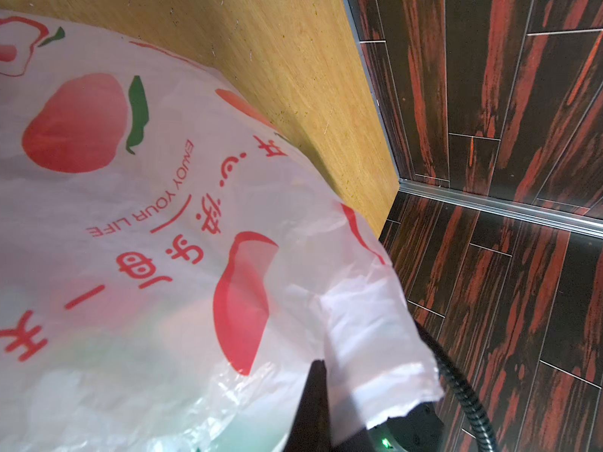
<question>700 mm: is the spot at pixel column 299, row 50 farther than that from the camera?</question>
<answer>no</answer>
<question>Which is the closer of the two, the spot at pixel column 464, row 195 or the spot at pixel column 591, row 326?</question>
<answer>spot at pixel column 591, row 326</answer>
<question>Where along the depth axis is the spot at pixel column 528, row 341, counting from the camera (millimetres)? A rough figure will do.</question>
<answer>582</answer>
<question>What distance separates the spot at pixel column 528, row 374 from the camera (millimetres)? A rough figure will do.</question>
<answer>561</answer>
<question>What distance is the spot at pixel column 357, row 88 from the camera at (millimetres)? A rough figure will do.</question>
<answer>513</answer>
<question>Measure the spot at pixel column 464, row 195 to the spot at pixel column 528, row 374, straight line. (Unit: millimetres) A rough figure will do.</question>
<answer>475</answer>
